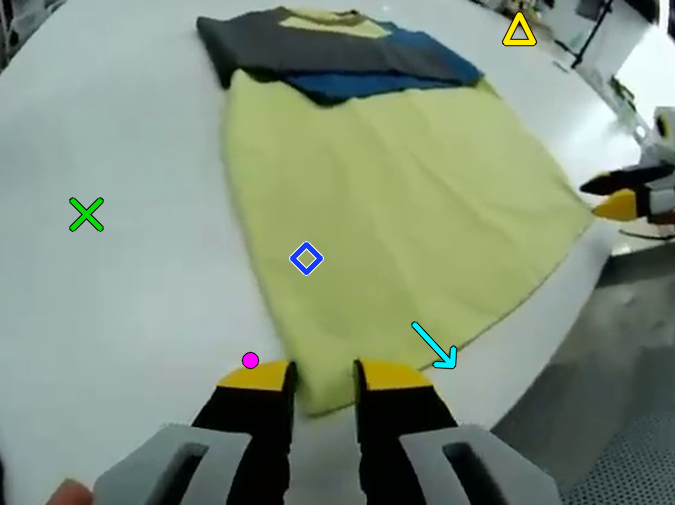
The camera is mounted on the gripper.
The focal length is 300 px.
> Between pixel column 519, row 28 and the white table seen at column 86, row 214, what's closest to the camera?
white table seen at column 86, row 214
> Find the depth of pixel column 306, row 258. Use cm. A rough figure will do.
15
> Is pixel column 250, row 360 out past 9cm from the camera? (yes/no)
yes
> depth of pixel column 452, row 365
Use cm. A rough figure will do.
14
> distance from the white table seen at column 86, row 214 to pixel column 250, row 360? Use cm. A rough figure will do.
13
